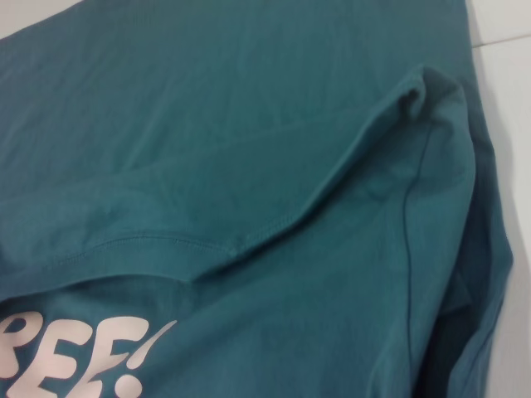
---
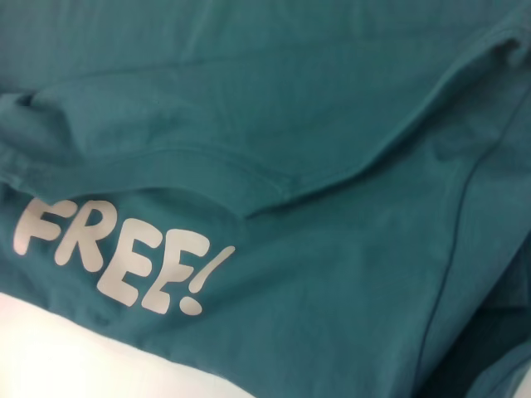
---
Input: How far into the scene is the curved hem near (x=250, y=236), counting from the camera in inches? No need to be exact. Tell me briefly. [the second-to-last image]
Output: Depth: 11 in.
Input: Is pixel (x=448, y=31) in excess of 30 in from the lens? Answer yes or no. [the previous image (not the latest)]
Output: No
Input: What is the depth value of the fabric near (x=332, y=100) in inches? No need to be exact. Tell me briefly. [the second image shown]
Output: It's roughly 11 in from the lens.
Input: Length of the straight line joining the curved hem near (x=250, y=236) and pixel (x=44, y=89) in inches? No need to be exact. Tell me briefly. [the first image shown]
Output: It's about 12 in.
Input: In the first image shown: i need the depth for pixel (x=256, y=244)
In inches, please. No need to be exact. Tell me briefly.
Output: It's 11 in away.
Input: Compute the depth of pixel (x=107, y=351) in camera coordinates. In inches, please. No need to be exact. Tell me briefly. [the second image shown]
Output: About 13 in from the camera.
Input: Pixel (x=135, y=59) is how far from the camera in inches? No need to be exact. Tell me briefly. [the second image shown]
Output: The depth is 14 in.
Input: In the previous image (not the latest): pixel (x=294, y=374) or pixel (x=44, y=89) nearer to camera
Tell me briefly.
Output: Pixel (x=294, y=374), by the look of it.
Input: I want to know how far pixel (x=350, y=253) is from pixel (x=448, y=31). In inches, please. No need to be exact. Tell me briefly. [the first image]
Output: approx 6 in
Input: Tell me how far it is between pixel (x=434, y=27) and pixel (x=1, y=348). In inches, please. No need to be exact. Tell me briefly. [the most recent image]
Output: I'd say 15 in.
